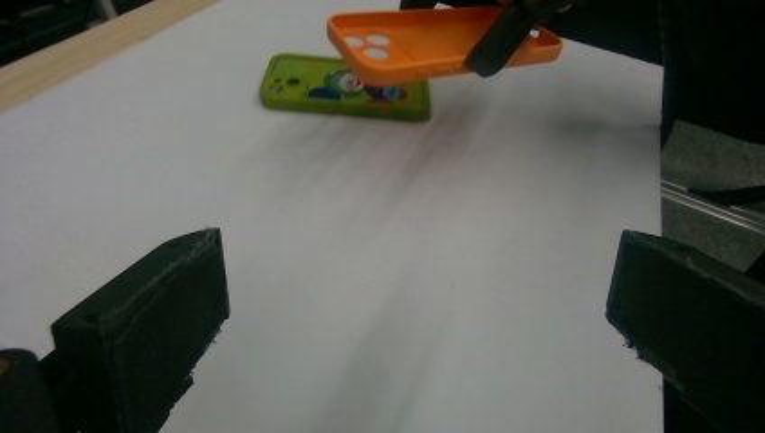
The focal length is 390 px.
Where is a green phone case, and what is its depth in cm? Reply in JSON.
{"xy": [309, 83], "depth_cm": 35.3}
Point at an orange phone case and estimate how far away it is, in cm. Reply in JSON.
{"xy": [403, 47], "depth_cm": 25.5}
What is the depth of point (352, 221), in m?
0.271
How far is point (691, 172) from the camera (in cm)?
123.9
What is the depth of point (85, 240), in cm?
24.0
